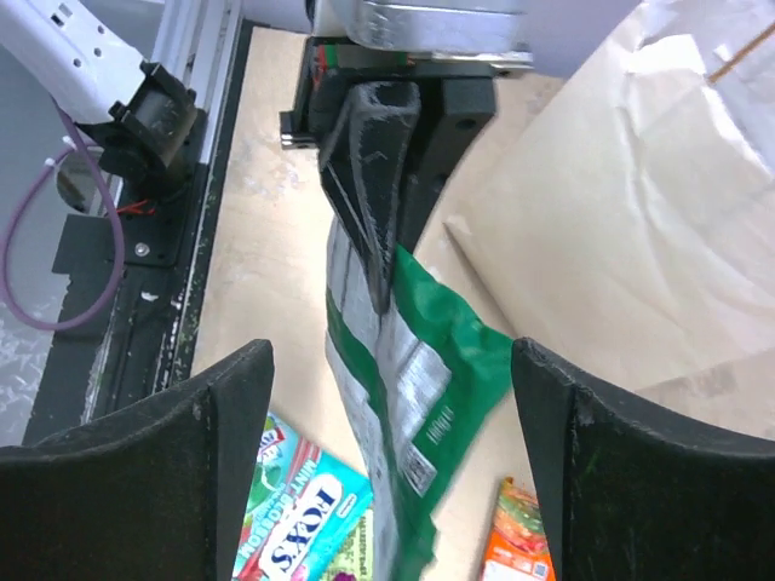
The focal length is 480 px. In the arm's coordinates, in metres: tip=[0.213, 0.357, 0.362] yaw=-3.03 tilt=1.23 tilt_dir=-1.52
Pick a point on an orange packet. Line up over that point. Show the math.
Orange packet: pixel (517, 547)
Going straight down, the gripper lands at: (336, 426)
Offset right in the image ≈ 0.172 m
Offset up in the image ≈ -0.113 m
Image right, in the arm's axes = (cos(yaw), sin(yaw)) = (cos(-3.03), sin(-3.03)) = (-0.994, -0.111)
Image up, in the arm's axes = (-sin(yaw), cos(yaw)) = (0.111, -0.994)
Move = offset right × image right + offset up × image up = 0.172 × (-0.994, -0.111) + (-0.113) × (0.111, -0.994) = (-0.184, 0.093) m
Target = tip + move = (0.213, 0.357) + (-0.184, 0.093) = (0.029, 0.450) m
Length of the move = √((-0.184)² + 0.093²) = 0.206 m
Lined up before moving (within 0.02 m)? 0.206 ≥ 0.02, so no
